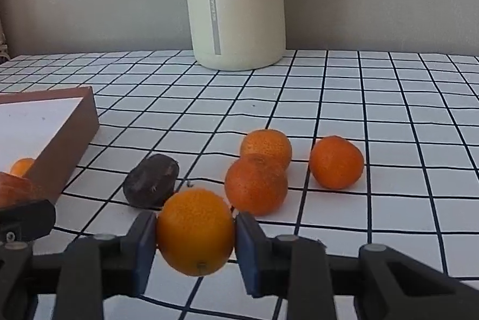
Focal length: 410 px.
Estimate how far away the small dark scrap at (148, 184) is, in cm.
29.1
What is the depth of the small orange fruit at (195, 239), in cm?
14.0
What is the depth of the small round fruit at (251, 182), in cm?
26.7
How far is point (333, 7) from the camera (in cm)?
57.4
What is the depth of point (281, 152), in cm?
28.6
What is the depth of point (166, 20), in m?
0.68
